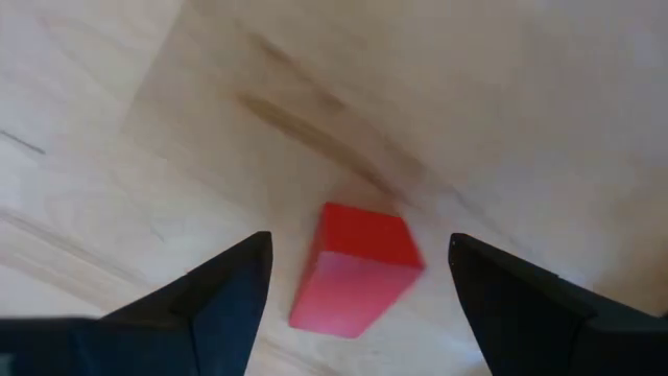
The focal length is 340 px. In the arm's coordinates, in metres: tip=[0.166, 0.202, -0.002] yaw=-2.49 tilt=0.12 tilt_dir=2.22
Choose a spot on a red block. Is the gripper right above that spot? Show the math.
Red block: at (356, 269)
Going straight down, the gripper lands at: (365, 242)
Gap right in the picture ≈ -0.003 m
Gap up in the picture ≈ -0.004 m
Picture right, in the arm's axes = (cos(yaw), sin(yaw)) = (cos(-2.49), sin(-2.49)) = (-0.795, -0.606)
Picture up, in the arm's axes = (-sin(yaw), cos(yaw)) = (0.606, -0.795)
Move = gap right * picture right + gap up * picture up = -0.003 * (-0.795, -0.606) + (-0.004) * (0.606, -0.795) = (0.000, 0.005) m
New position = tip + move = (0.166, 0.202) + (0.000, 0.005) = (0.166, 0.207) m
Distance to move = sqrt(0.000^2 + 0.005^2) = 0.005 m
Lined up (within 0.02 m)? 0.005 < 0.02, so yes
